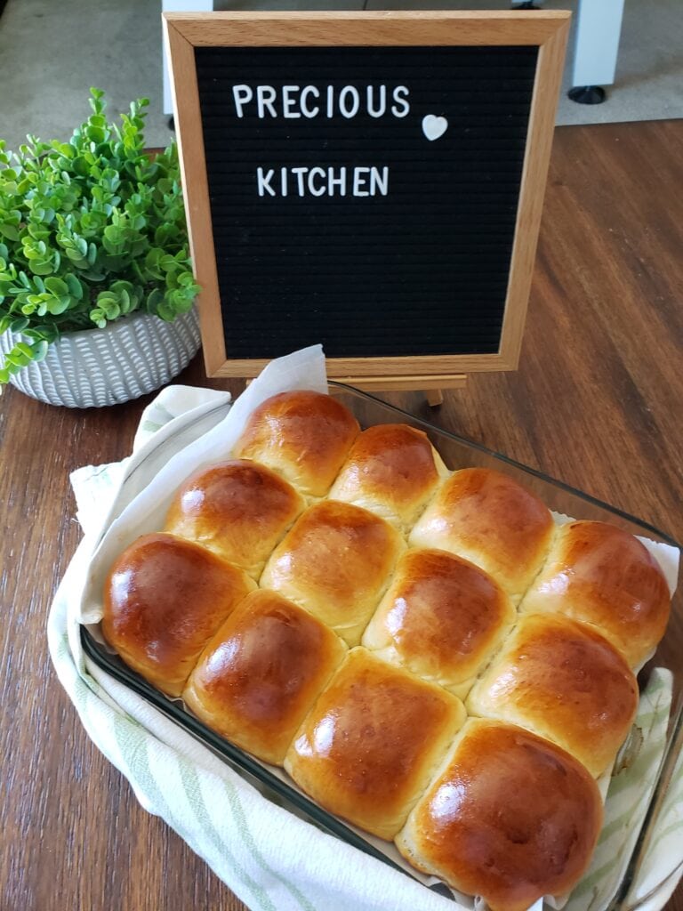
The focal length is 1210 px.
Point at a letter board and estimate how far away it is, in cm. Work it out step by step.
Pixel: (365, 185)
Edges: (190, 229), (551, 133)
Size in the image = √((551 - 190)² + (229 - 133)²) = 374 px
Physical size ≈ 22.9 cm
Depth = focal length × physical size / size in the image = 1210 × 22.9 / 374 = 74.1 cm
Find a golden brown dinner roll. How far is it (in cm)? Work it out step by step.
Pixel: (373, 743)
Edges: (331, 811), (414, 677)
Size in the image = √((414 - 331)² + (811 - 677)²) = 158 px
Physical size ≈ 8.1 cm
Depth = focal length × physical size / size in the image = 1210 × 8.1 / 158 = 62.0 cm
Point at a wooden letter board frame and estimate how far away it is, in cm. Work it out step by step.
Pixel: (352, 38)
Edges: (166, 13), (525, 306)
Size in the image = √((525 - 166)² + (306 - 13)²) = 463 px
Physical size ≈ 27.1 cm
Depth = focal length × physical size / size in the image = 1210 × 27.1 / 463 = 70.8 cm
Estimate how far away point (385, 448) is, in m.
0.736
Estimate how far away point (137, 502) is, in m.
0.705
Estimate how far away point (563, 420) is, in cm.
85.8
